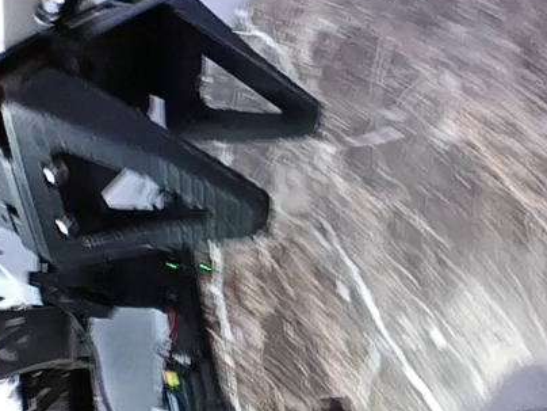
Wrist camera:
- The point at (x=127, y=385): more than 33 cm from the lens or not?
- Yes
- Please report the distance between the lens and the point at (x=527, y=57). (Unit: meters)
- About 0.173 m
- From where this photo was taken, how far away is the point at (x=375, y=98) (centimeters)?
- About 25.7 cm
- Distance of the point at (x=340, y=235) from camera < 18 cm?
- No
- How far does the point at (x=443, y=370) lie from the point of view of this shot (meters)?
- About 0.196 m
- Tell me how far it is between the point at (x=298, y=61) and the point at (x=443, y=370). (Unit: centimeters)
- About 23.5 cm
